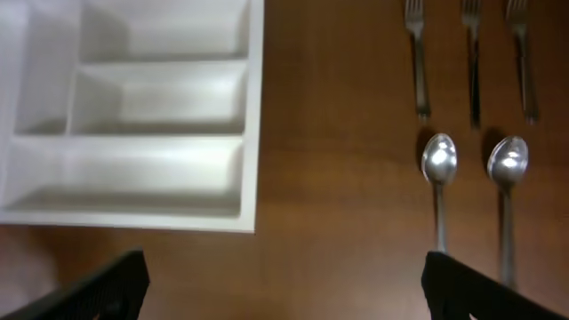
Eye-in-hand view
**Would the silver utensil at pixel column 508, row 159 be on the left or right hand side of a person looking over the camera's shoulder?**
right

**Which side edge of the image, right or left, would the silver utensil at pixel column 508, row 159 reach first if pushed sideways along the shortest route out?**
right

